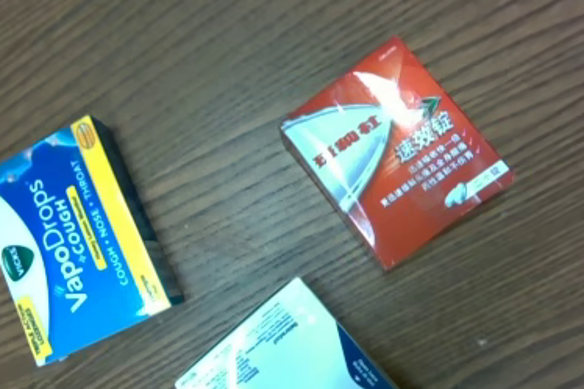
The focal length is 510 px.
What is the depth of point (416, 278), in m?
0.260
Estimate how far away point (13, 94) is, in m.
0.309
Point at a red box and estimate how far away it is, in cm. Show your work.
Location: (386, 144)
Edges: (336, 81), (452, 224)
Size in pixels = sqrt((452 - 336)**2 + (224 - 81)**2) = 184 px
Actual size ~ 8.7 cm
Depth = focal length * actual size / size in pixels = 510 * 8.7 / 184 = 24.1 cm
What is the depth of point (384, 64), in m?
0.239
